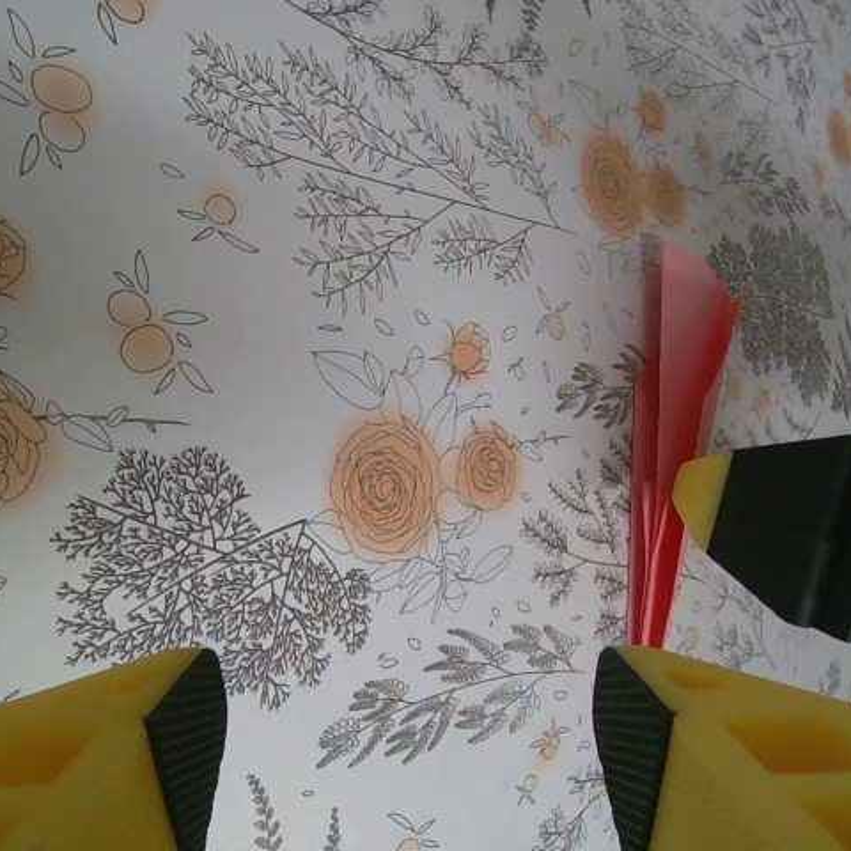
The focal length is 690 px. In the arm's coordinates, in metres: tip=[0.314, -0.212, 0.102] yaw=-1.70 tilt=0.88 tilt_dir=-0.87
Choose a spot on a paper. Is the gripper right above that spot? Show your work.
Paper: pixel (692, 311)
Going straight down, the gripper lands at: (173, 620)
Gap right in the picture ≈ 0.224 m
Gap up in the picture ≈ 0.114 m
Picture right, in the arm's axes = (cos(yaw), sin(yaw)) = (cos(-1.70), sin(-1.70)) = (-0.129, -0.992)
Picture up, in the arm's axes = (-sin(yaw), cos(yaw)) = (0.992, -0.129)
Move = gap right × picture right + gap up × picture up = 0.224 × (-0.129, -0.992) + 0.114 × (0.992, -0.129) = (0.084, -0.237) m
New position = tip + move = (0.314, -0.212) + (0.084, -0.237) = (0.398, -0.449) m
Length of the move = √(0.084² + (-0.237)²) = 0.251 m
Lined up (within 0.02 m)? 0.251 ≥ 0.02, so no
